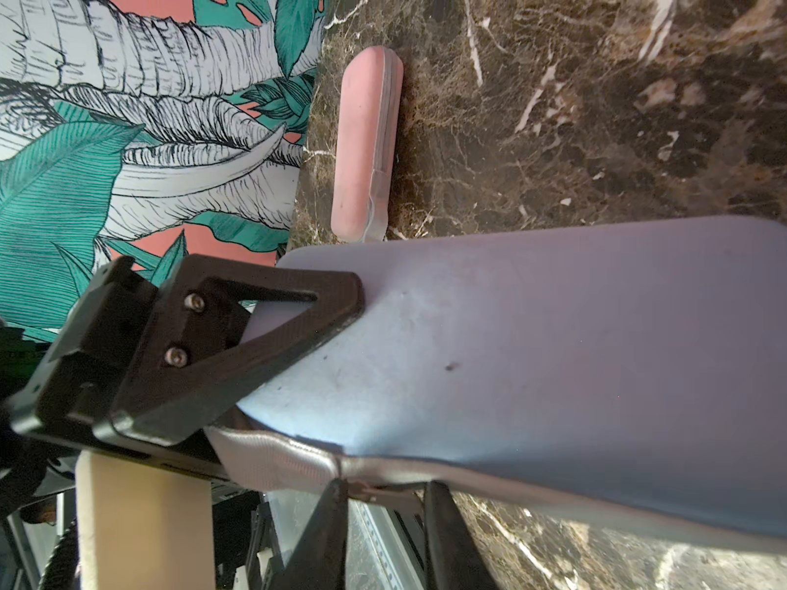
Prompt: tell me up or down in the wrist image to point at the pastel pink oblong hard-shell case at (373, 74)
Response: up

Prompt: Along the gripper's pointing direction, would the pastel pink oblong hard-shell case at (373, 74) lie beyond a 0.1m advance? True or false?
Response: true

